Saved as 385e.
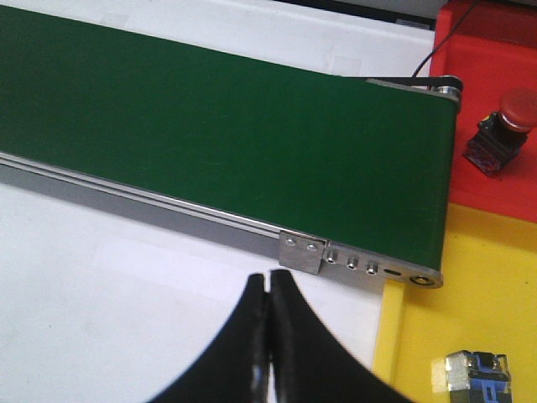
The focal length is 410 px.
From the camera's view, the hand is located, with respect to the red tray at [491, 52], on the left.
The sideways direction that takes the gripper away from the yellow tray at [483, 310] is left.
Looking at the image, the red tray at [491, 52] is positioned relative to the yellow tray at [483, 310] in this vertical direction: up.
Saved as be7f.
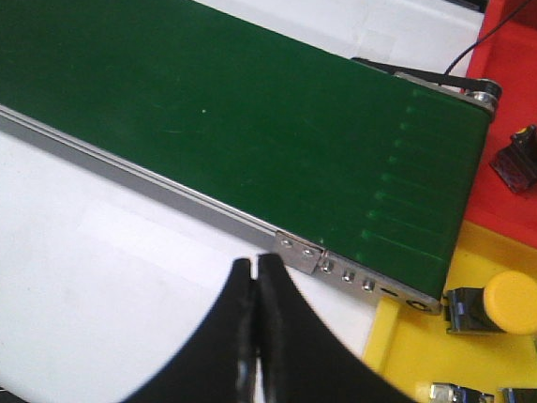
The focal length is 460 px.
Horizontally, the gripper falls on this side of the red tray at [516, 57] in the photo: left
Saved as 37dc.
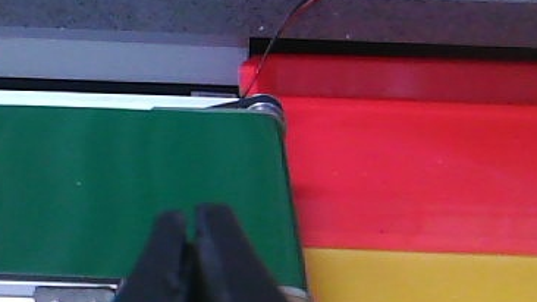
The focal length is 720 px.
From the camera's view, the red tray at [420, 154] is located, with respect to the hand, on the right.
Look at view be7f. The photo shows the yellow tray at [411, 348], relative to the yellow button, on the left.
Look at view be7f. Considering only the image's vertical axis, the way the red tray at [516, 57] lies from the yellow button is up.
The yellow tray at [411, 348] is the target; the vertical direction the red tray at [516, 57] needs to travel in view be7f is down.
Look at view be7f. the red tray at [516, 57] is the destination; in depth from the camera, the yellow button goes farther
